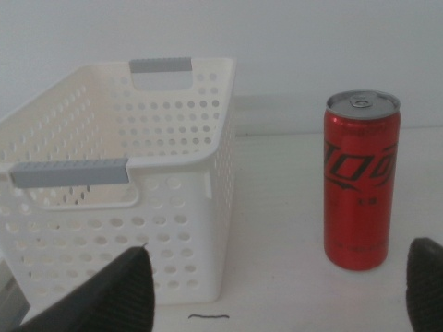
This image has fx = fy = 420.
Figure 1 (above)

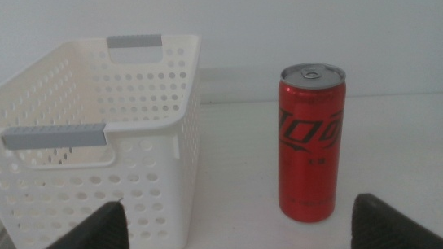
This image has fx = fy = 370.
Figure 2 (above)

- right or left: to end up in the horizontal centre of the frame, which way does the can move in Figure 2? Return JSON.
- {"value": "left"}
